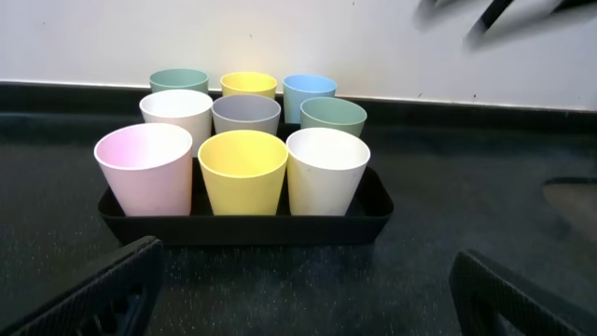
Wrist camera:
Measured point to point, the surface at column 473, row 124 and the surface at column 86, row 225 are 626 millimetres apart.
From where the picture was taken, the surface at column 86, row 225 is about 294 millimetres away.
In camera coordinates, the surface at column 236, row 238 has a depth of 281 millimetres.
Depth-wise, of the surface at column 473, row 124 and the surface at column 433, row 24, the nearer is the surface at column 433, row 24.
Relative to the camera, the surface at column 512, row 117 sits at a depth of 567 millimetres.
